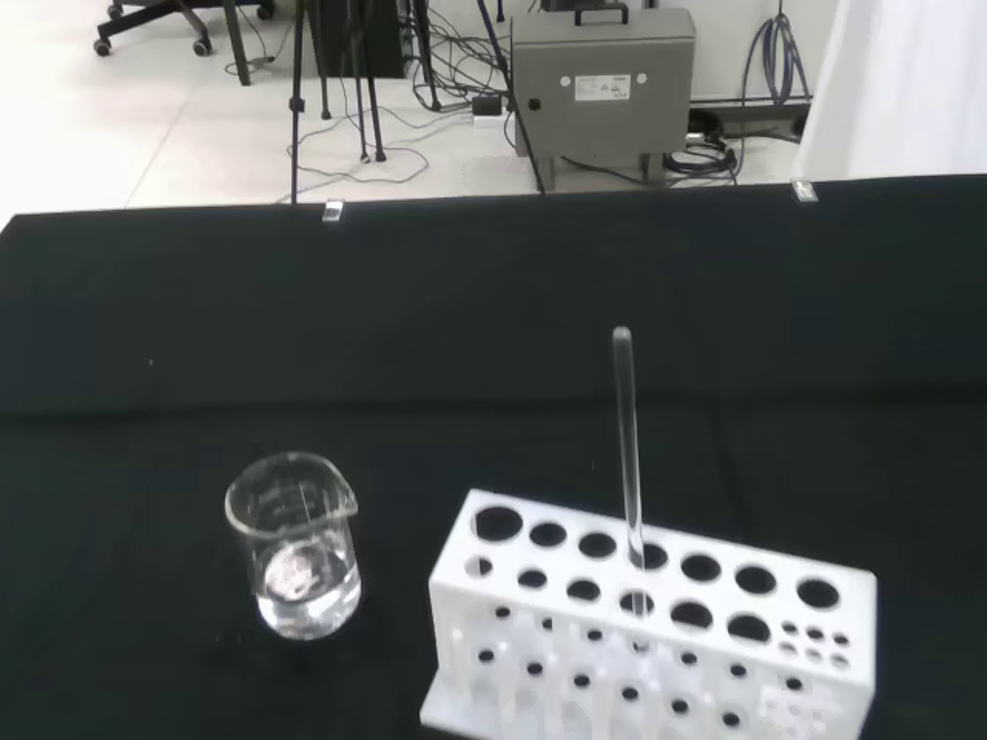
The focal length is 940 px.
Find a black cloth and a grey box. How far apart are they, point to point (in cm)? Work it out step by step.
Black cloth: at (412, 343), depth ≈ 82.1 cm
Grey box: at (602, 85), depth ≈ 233.8 cm
Difference in the image plane ≈ 76.0 cm
Depth difference = 233.8 − 82.1 = 151.7 cm
Straight-line distance = √(difference in the image plane² + depth difference²) = √(76.0² + 151.7²) = 169.7 cm
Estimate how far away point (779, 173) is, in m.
2.566
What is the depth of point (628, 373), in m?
0.424
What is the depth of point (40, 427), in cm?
75.3
